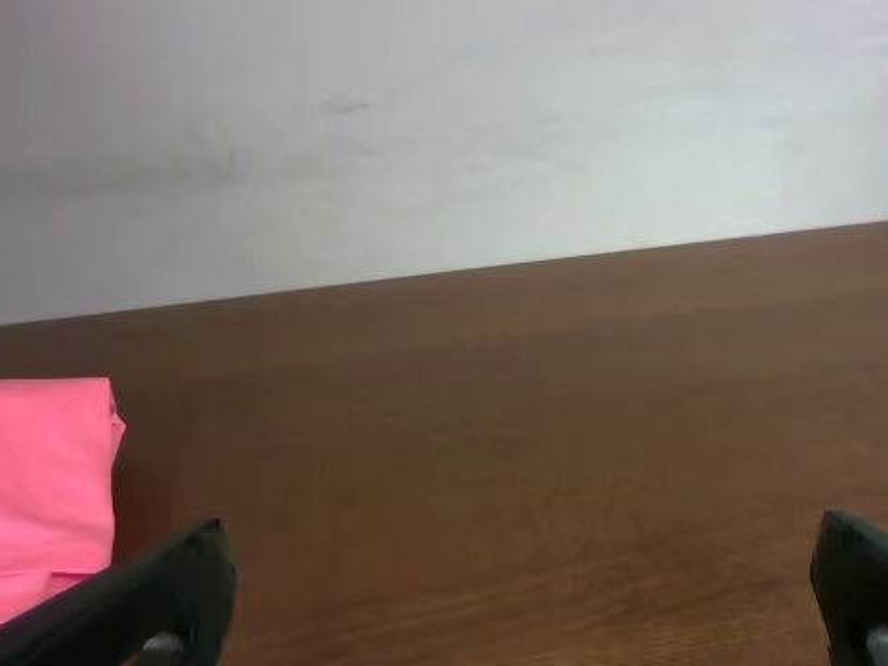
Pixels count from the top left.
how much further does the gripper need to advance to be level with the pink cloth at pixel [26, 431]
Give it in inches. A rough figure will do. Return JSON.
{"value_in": 8}

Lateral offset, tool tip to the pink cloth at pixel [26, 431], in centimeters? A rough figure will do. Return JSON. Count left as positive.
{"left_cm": 27}

